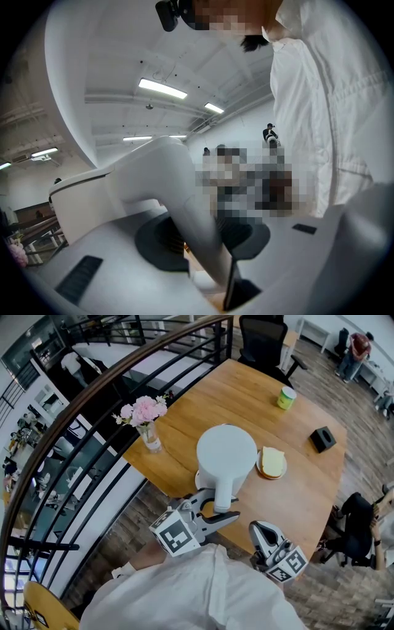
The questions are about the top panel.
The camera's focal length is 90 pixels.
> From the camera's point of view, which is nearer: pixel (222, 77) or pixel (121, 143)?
Pixel (222, 77), by the look of it.
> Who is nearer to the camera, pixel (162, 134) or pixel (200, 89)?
Pixel (200, 89), by the look of it.
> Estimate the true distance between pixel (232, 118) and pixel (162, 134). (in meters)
Looks like 3.93 m.
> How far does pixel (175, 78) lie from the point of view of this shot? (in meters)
Roughly 2.23 m.
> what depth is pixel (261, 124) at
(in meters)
Pixel (261, 124) sits about 3.53 m away.
